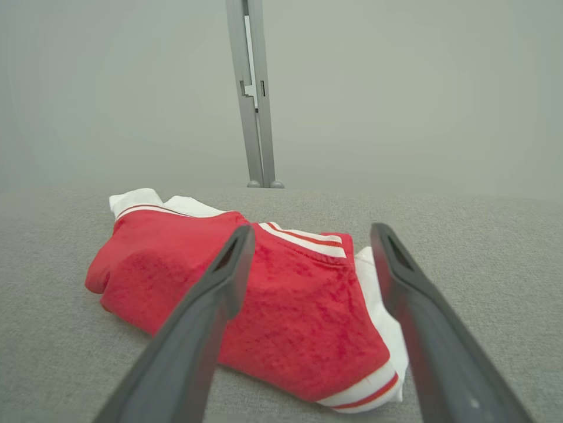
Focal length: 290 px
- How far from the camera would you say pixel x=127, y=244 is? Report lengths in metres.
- 0.275 metres
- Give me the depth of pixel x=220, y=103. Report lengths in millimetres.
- 745 millimetres
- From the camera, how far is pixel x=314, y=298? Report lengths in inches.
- 7.4 inches
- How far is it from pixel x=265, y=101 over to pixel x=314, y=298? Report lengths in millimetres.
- 631 millimetres
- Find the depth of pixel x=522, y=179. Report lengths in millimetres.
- 690 millimetres
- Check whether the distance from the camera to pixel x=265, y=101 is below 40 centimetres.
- No
